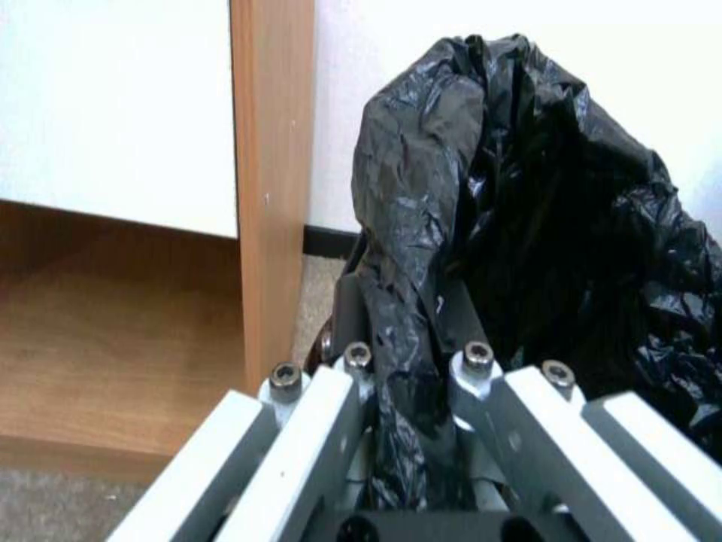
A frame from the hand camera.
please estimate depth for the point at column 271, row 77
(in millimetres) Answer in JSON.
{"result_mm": 253}
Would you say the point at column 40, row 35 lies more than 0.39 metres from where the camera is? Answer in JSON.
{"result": false}
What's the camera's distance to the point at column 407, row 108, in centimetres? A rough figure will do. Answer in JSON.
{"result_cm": 14}
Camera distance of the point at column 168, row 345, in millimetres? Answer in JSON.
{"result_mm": 452}
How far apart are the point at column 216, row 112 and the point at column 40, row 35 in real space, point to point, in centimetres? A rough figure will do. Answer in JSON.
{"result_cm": 9}
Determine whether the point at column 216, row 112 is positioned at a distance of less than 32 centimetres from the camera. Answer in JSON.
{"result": true}
